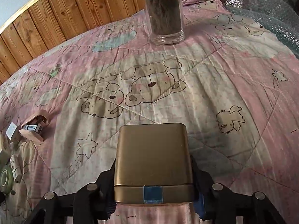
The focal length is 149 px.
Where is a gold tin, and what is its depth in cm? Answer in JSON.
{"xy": [153, 162], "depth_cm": 8.8}
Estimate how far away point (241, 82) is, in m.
0.165
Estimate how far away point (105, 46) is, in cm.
28.5
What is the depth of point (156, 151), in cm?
9.2
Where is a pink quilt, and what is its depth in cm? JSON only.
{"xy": [251, 101], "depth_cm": 14.6}
